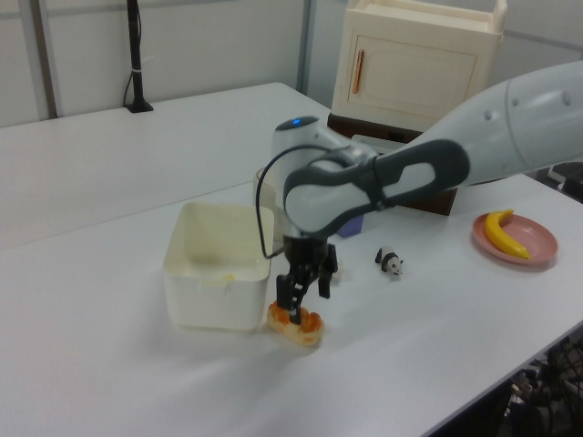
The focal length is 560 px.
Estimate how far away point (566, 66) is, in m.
0.592
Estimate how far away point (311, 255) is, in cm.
89.7
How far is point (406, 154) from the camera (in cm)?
64.8
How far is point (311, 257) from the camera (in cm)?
89.9
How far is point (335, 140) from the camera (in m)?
0.800
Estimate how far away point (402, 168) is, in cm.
65.2
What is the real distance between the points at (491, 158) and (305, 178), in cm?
22.8
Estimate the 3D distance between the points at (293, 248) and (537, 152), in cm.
41.3
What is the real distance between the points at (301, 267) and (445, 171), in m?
0.352
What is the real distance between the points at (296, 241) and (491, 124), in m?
0.373
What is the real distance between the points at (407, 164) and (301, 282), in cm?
34.9
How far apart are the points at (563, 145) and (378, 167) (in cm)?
20.0
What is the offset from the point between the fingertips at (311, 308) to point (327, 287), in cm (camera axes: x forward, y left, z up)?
1.5, -3.0, 3.6
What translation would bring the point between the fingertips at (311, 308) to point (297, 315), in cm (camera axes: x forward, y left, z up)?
-4.6, 2.5, -0.5
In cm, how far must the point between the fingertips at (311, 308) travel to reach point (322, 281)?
5.3
